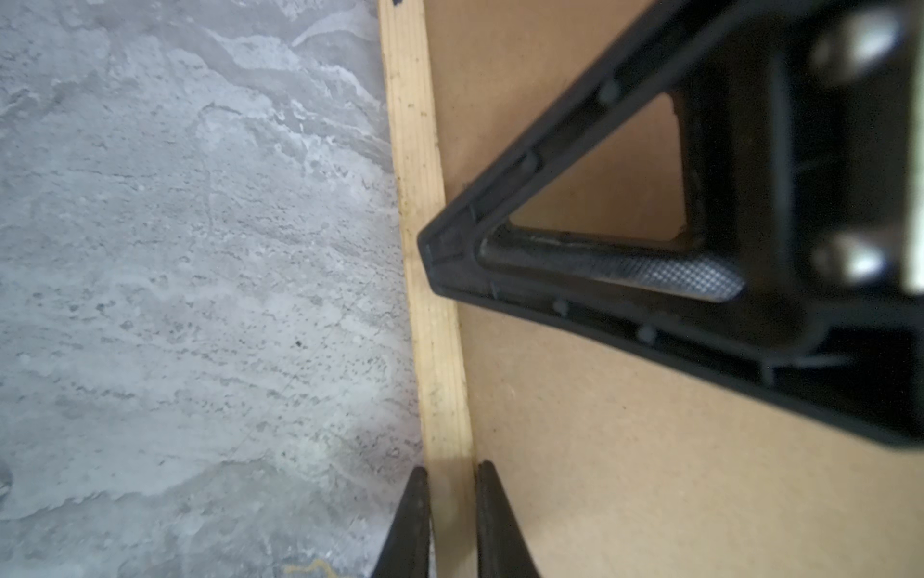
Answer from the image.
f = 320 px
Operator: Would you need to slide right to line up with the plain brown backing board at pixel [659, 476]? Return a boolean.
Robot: true
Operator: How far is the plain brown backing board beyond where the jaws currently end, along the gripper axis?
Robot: 0.007 m
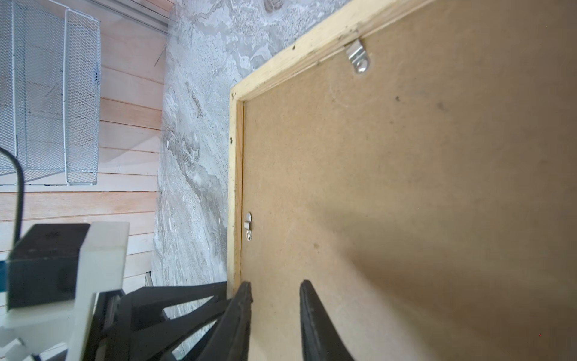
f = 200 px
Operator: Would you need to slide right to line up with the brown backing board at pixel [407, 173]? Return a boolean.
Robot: true
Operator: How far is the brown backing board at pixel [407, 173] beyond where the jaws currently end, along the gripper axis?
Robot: 0.016 m
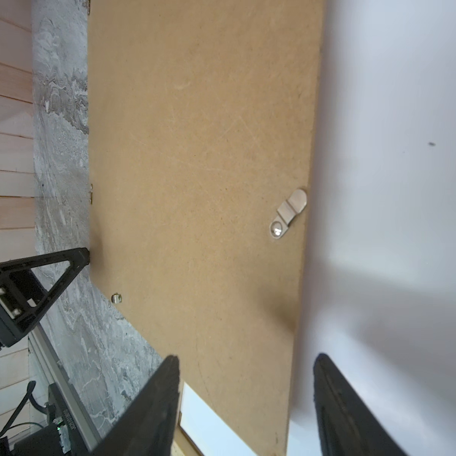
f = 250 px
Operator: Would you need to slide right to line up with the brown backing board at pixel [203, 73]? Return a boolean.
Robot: false
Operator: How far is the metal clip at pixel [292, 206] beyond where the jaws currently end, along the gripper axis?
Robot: 0.040 m
